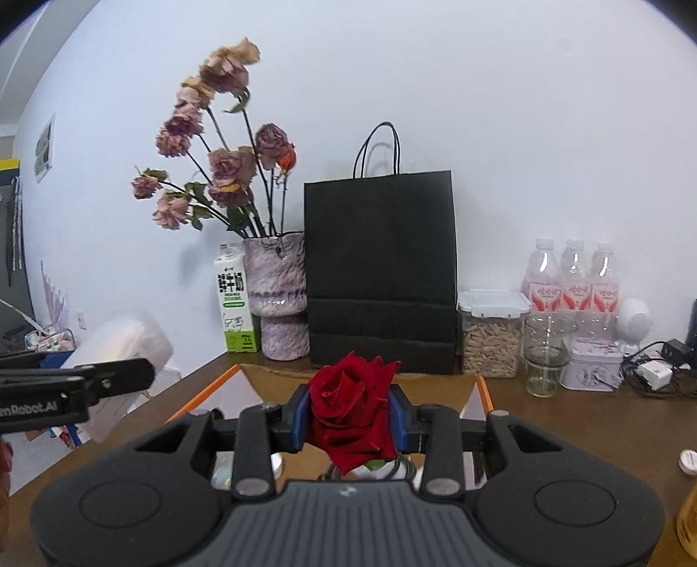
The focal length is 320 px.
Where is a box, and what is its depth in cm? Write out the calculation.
Location: (231, 278)
Endpoints: (226, 244), (243, 352)
Apparent size = sqrt((243 - 226)^2 + (352 - 244)^2) = 109 px
Real size ≈ 23.6 cm
Depth = focal length * real size / apparent size = 320 * 23.6 / 109 = 69.3 cm
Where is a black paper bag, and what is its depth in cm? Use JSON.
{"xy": [381, 264], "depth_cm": 50.9}
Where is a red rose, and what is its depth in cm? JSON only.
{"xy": [349, 422], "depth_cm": 11.8}
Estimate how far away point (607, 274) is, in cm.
43.2
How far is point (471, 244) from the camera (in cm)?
55.1
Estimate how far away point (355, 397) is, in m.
0.124
